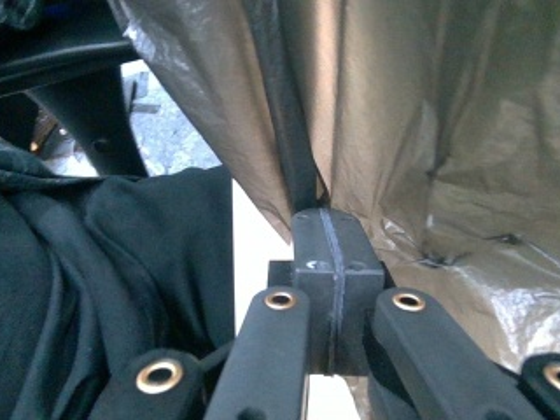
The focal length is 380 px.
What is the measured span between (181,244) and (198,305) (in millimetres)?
51

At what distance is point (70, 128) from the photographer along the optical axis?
43.5 cm

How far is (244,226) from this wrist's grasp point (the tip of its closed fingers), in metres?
0.098

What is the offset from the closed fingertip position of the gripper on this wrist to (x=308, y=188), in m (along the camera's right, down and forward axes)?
(0.000, -0.014, 0.016)

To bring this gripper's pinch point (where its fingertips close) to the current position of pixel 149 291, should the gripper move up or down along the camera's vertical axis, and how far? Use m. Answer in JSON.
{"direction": "down", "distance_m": 0.056}

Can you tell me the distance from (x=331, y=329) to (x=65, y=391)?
225 millimetres

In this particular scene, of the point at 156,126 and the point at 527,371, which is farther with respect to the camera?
the point at 156,126

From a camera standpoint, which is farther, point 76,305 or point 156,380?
point 76,305

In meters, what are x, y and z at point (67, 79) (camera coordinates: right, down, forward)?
(-0.208, -0.128, 0.372)

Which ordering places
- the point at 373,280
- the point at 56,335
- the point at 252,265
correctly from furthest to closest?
1. the point at 56,335
2. the point at 252,265
3. the point at 373,280

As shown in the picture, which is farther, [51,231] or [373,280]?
[51,231]

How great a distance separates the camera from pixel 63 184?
0.347 meters

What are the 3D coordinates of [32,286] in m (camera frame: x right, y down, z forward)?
(-0.166, 0.051, 0.255)

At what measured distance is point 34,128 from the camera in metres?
1.247

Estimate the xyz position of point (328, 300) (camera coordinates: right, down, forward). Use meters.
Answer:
(0.010, 0.019, 0.082)

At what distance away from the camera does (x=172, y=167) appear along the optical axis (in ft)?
3.807

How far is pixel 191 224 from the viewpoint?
1.039ft

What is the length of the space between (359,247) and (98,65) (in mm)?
348

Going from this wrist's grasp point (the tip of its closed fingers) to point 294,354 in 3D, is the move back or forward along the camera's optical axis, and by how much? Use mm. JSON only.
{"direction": "back", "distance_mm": 54}

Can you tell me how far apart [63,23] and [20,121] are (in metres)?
1.052

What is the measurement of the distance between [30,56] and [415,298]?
39.0cm

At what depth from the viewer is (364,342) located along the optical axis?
80 millimetres

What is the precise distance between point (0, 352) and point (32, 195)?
0.144m

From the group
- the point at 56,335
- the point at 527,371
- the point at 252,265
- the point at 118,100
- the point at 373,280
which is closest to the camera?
the point at 527,371

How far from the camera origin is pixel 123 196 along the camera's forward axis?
339 millimetres

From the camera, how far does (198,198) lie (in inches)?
12.85

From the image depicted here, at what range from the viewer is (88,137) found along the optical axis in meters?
0.448
